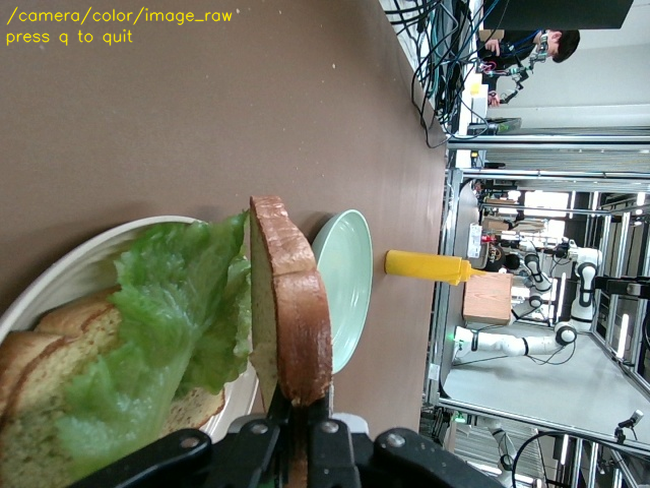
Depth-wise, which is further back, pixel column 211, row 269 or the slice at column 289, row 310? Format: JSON {"answer": "pixel column 211, row 269"}
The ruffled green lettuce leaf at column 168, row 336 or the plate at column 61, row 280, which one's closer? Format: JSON {"answer": "plate"}
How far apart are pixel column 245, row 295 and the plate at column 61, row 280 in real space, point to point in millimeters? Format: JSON {"answer_mm": 105}
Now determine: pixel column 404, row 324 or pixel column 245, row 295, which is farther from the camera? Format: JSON {"answer": "pixel column 404, row 324"}
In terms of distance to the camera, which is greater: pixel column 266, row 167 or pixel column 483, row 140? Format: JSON {"answer": "pixel column 483, row 140"}
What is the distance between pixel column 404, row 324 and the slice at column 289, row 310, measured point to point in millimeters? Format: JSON {"answer_mm": 916}
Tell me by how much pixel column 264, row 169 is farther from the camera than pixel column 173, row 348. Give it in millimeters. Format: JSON {"answer_mm": 144}
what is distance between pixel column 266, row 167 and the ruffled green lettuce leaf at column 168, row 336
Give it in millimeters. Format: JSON {"answer_mm": 190}
